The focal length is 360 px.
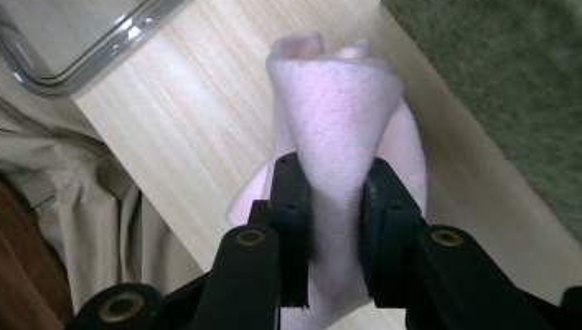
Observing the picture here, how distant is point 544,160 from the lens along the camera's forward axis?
14.3 centimetres

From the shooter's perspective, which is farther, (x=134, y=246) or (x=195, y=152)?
(x=134, y=246)

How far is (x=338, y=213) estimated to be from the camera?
92mm

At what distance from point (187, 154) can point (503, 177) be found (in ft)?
0.58

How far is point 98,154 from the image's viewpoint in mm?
268

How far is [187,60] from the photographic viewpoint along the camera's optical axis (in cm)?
20.8

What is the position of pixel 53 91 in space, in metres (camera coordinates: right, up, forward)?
(-0.142, 0.044, 0.216)

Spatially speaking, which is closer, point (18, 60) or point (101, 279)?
point (18, 60)

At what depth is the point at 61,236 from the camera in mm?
262

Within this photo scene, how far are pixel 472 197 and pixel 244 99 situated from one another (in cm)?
13.7

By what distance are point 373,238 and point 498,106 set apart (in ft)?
0.34

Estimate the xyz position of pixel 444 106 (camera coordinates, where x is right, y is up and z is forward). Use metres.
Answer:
(0.082, 0.031, 0.189)

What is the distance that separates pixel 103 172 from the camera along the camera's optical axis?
27.0 centimetres

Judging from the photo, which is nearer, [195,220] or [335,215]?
[335,215]

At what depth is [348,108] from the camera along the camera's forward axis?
0.09m

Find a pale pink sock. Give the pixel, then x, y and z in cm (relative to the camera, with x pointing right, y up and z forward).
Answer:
(337, 136), at (1.1, 0.7, 8.8)

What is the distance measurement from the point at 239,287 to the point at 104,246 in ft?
0.82

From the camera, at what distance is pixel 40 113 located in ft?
0.87
